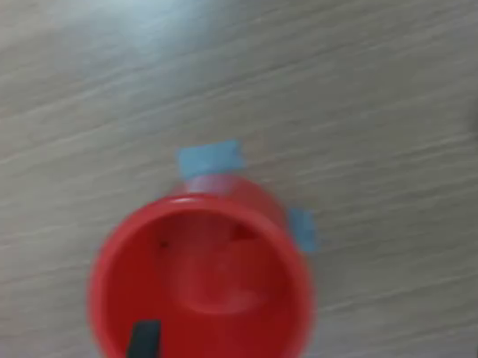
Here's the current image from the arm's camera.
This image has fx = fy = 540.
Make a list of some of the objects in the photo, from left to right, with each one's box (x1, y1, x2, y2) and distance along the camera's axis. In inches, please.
- red plastic cup: [89, 175, 313, 358]; 11.6 in
- blue tape piece: [177, 140, 246, 180]; 11.4 in
- blue tape piece: [288, 208, 318, 254]; 11.5 in

